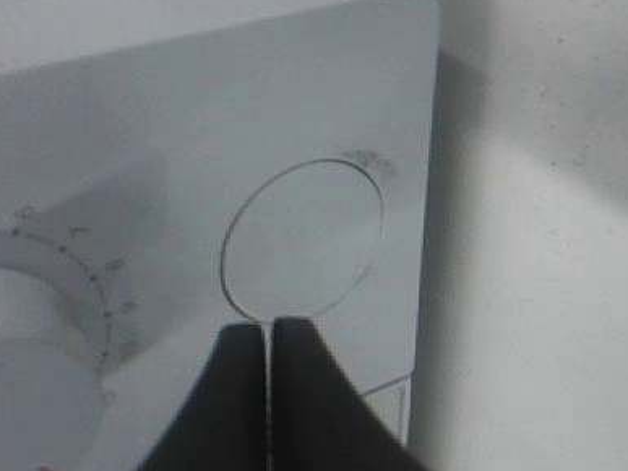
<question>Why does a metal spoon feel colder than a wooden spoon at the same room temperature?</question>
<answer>Metal conducts heat away from the hand more quickly than wood does.</answer>
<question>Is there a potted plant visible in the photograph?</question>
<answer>No, there is not.</answer>
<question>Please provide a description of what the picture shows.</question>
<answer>A pale panel with a large outlined circle and a protruding rounded part with markings around it is mounted on a light surface, with a dark, tapered two-part gripper in the foreground.</answer>
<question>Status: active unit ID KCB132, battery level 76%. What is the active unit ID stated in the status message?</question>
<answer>KCB132</answer>
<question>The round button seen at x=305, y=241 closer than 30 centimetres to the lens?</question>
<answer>Yes</answer>
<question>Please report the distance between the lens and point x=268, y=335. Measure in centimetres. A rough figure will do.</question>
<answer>16 centimetres</answer>
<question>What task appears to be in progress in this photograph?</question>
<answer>Possibly operating a control panel</answer>
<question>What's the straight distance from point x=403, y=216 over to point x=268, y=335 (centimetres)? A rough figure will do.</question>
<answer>4 centimetres</answer>
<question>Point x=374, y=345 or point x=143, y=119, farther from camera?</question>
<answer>Point x=374, y=345</answer>
